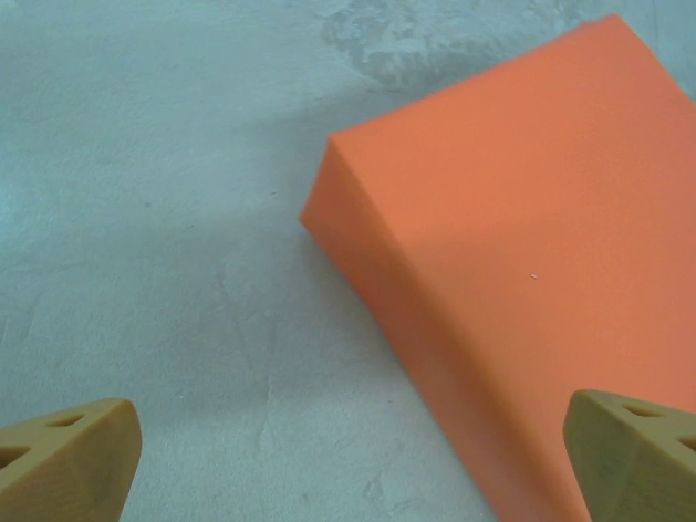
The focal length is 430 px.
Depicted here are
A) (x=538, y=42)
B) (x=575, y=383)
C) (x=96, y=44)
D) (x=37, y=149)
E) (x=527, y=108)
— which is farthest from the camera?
(x=538, y=42)

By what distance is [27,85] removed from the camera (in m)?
0.228

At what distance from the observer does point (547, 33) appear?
290 millimetres

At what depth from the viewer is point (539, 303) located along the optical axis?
0.461ft

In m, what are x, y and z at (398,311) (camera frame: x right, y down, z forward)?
(0.019, 0.019, 0.164)

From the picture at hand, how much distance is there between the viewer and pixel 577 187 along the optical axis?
0.518 feet

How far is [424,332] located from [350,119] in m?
0.142

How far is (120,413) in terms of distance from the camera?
88 millimetres

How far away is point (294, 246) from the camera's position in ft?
0.700

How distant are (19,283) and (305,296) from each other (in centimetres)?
12.9

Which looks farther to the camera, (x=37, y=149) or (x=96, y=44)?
(x=96, y=44)

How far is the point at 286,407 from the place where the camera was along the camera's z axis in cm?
18.6

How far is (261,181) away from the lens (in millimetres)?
224

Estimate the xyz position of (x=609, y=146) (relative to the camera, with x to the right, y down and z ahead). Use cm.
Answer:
(10.1, -4.4, 16.6)

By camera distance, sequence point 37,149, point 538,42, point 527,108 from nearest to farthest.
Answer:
1. point 527,108
2. point 37,149
3. point 538,42

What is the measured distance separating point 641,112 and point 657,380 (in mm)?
108

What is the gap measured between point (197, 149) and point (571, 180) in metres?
0.178

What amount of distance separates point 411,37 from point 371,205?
0.181m

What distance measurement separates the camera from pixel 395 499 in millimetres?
179

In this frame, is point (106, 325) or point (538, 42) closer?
point (106, 325)

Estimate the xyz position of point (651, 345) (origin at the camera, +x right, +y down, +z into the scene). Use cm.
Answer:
(9.9, 2.8, 14.1)

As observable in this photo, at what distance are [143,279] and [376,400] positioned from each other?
0.395ft
